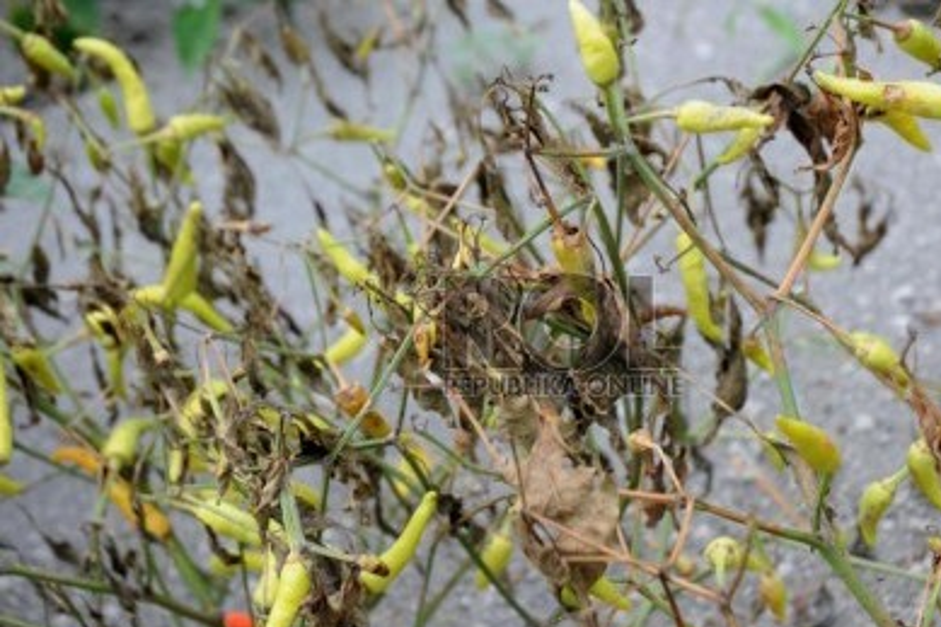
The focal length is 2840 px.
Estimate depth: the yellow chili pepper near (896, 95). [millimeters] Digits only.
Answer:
825
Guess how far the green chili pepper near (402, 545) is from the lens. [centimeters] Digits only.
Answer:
87.4
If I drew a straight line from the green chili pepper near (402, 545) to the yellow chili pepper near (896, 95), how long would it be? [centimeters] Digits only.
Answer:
20.4
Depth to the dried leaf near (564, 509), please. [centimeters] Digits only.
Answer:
78.4
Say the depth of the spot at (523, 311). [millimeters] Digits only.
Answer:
822
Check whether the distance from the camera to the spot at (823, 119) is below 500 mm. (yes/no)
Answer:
No
